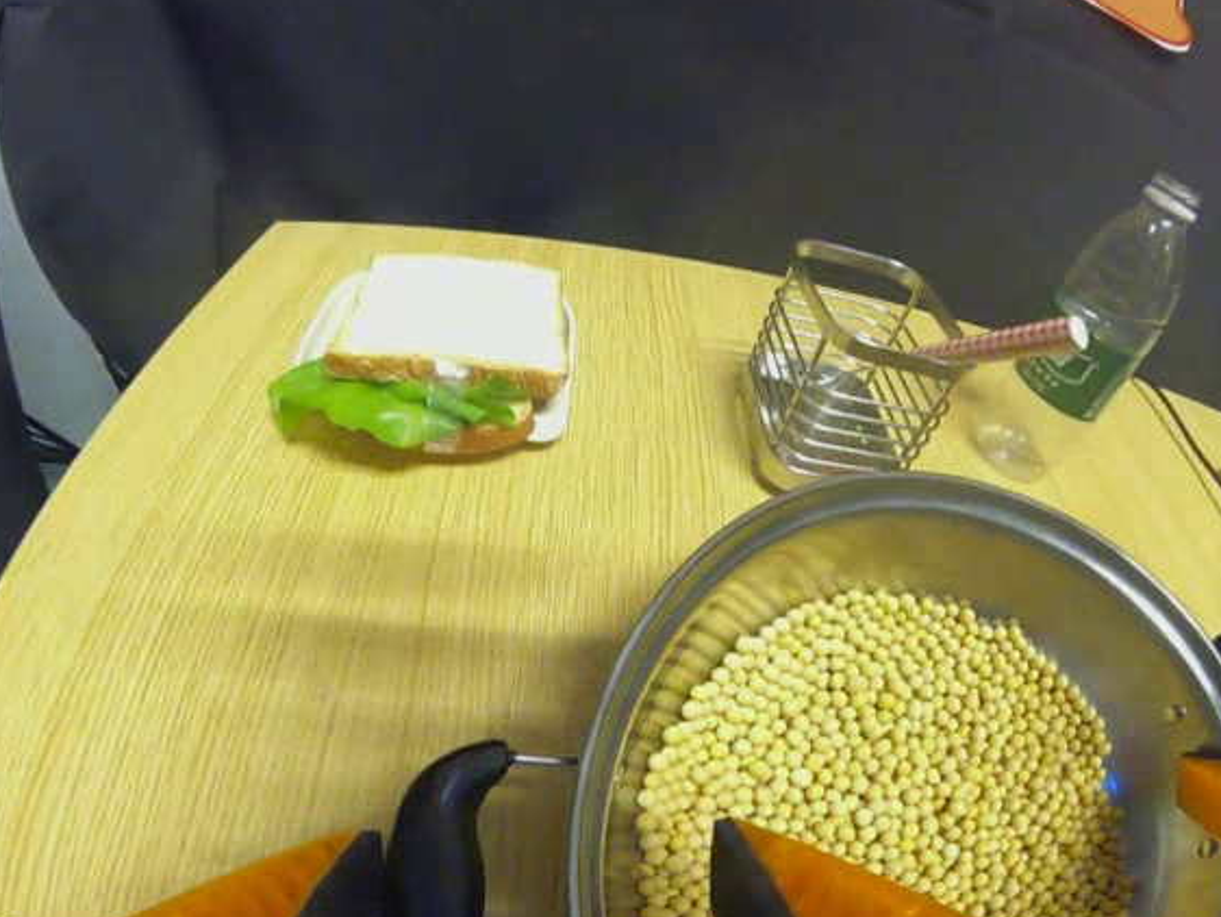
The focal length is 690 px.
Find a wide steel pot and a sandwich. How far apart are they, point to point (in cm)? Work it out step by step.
Wide steel pot: at (963, 539), depth ≈ 23.4 cm
Sandwich: at (442, 366), depth ≈ 28.6 cm
Gap in the image plane ≈ 22.2 cm
Depth gap = 28.6 − 23.4 = 5.2 cm
Straight-line distance = √(gap in the image plane² + depth gap²) = √(22.2² + 5.2²) = 22.8 cm
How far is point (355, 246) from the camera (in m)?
0.459
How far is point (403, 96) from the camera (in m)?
0.396
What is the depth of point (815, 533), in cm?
22.1
